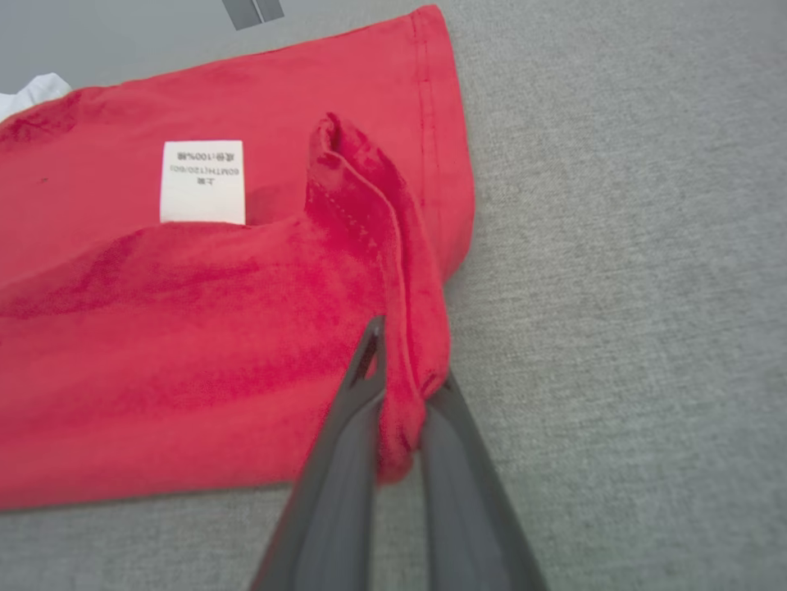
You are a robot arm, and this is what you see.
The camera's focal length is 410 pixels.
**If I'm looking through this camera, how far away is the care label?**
About 13.7 cm

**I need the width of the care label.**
About 2.7 cm

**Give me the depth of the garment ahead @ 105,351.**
About 13.1 cm

